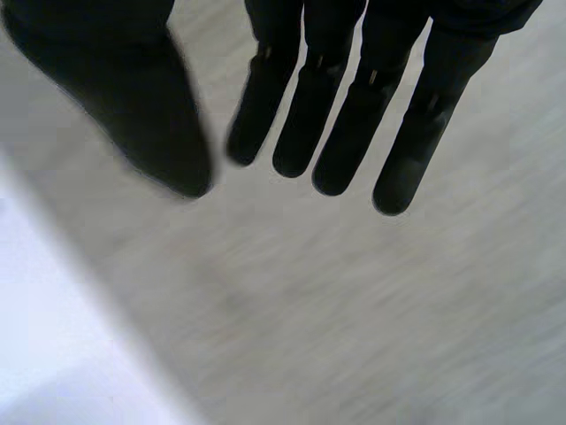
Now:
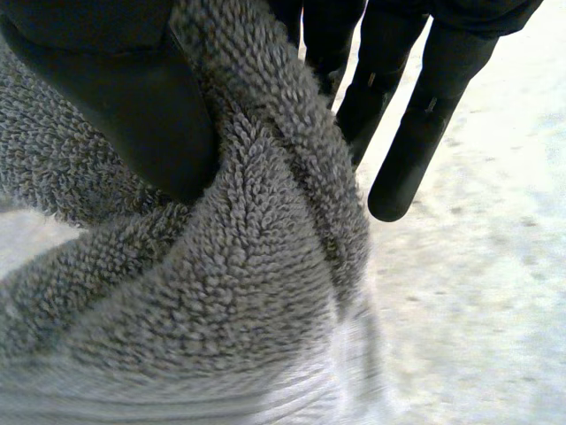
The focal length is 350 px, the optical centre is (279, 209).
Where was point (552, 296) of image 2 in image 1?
[511, 200]
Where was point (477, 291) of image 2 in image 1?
[443, 185]
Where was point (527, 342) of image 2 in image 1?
[477, 236]
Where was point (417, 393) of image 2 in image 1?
[368, 264]
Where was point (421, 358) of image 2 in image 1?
[378, 235]
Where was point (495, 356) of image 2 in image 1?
[445, 243]
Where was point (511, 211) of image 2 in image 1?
[496, 116]
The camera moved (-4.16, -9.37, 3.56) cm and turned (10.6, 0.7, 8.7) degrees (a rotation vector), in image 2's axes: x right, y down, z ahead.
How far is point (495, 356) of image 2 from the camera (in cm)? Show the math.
Match in image 1: (445, 243)
Lens distortion: small
With the camera's turn undone = (445, 243) rotated by (-10.6, -0.7, -8.7) degrees = (453, 283)
Shift in y = 283 - 356 = -73 px
Pixels from centre = 283 - 209 = 74 px
Depth = (focal length * move down - pixels from centre * move ahead) / shift = (350 * (-9.37) - 74 * 3.56) / (-73) = (-3279.5 - 263.44) / (-73) = -3542.94 / (-73) = 48.5 cm
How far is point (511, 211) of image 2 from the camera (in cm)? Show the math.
Match in image 1: (496, 116)
Lens distortion: small
With the camera's turn undone = (496, 116) rotated by (-10.6, -0.7, -8.7) degrees = (471, 153)
Shift in y = 153 - 211 = -58 px
Pixels from centre = 153 - 209 = -56 px
Depth = (focal length * move down - pixels from centre * move ahead) / shift = (350 * (-9.37) - (-56) * 3.56) / (-58) = (-3279.5 - (-199.36)) / (-58) = -3080.14 / (-58) = 53.1 cm
